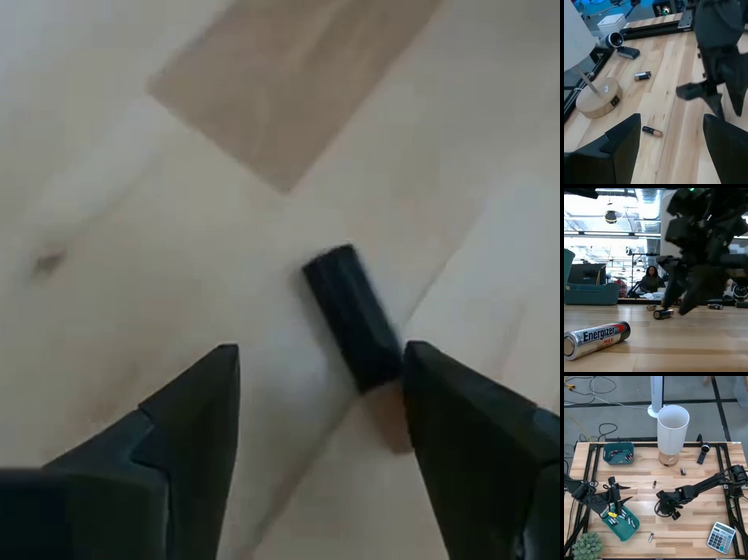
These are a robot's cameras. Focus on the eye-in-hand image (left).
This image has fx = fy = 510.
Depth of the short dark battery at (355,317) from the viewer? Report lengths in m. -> 0.121 m
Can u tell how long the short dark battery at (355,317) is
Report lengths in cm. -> 3.4 cm
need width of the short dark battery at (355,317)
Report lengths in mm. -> 13 mm
